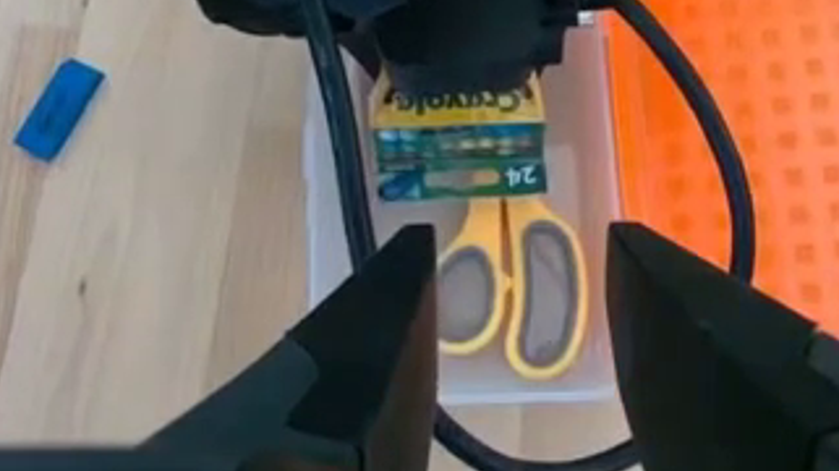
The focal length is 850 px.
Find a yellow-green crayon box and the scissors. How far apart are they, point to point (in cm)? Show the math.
Yellow-green crayon box: pixel (456, 142), depth ≈ 35.6 cm
Scissors: pixel (513, 262), depth ≈ 37.3 cm
Gap in the image plane ≈ 5.9 cm
Depth gap = 37.3 - 35.6 = 1.7 cm
Total distance = sqrt(gap in the image plane^2 + depth gap^2) = sqrt(5.9^2 + 1.7^2) = 6.1 cm
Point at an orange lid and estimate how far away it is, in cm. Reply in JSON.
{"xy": [803, 30], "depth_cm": 40.0}
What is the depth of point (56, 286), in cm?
39.0
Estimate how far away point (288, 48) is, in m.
0.420
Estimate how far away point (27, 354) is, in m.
0.381
